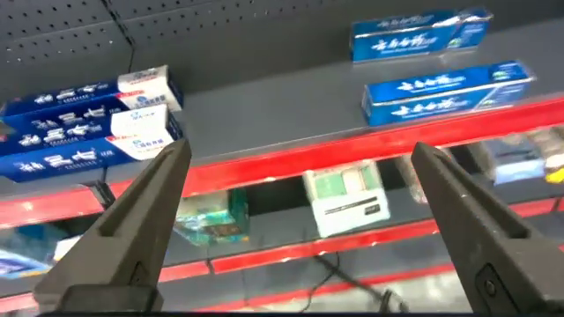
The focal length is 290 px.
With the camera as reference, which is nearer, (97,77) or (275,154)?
(275,154)

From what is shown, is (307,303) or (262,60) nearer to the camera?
(262,60)

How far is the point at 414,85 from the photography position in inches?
13.16

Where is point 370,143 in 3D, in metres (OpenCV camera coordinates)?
(0.112, -0.024, 0.364)

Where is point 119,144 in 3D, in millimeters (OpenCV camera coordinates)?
(-198, -22, 350)

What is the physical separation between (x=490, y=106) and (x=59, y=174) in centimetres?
55.7

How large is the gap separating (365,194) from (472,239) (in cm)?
61.3

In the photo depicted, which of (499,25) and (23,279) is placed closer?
(499,25)

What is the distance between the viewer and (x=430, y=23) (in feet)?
1.291

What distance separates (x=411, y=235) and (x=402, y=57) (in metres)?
0.469

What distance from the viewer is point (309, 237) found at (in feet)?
2.285

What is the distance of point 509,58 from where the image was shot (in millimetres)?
382

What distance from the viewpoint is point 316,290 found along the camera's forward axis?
100.3 centimetres

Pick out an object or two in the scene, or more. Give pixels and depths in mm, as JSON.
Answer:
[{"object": "blue boxes", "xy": [445, 88], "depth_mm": 325}]

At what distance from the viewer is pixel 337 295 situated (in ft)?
3.511

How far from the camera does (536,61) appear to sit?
1.223ft

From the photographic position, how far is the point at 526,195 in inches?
27.68

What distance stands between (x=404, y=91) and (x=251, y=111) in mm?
198
